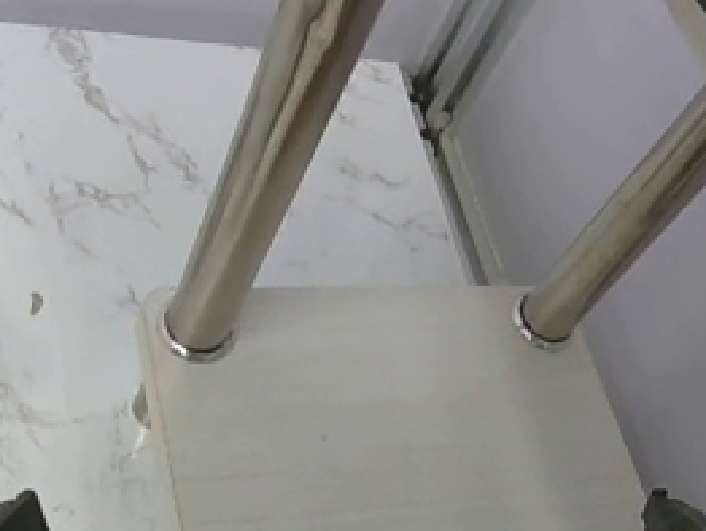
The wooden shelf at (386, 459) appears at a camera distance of 401 millimeters.
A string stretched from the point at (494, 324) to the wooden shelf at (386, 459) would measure 92 millimeters.
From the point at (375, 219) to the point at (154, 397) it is 214 millimeters.
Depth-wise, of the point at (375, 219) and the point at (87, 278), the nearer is the point at (87, 278).
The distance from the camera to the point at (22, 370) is 445 millimeters.
